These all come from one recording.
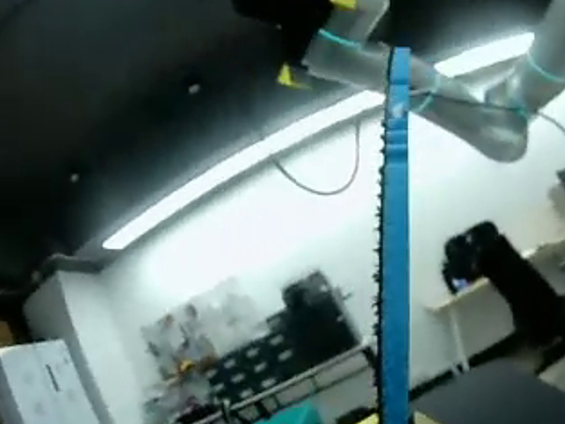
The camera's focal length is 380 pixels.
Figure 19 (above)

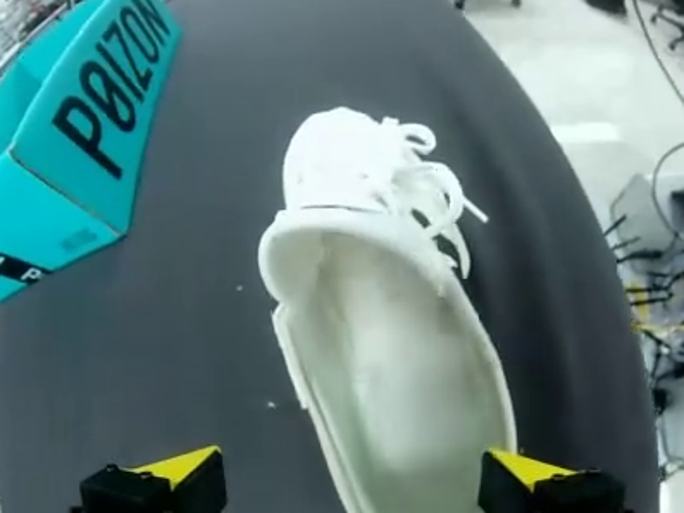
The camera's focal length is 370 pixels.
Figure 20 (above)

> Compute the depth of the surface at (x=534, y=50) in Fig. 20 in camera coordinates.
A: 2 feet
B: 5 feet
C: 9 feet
B
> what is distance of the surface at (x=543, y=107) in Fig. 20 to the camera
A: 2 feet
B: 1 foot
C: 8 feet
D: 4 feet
D
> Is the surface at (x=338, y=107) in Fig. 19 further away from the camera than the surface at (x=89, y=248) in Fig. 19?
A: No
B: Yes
A
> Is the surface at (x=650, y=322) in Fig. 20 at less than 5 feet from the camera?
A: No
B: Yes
B
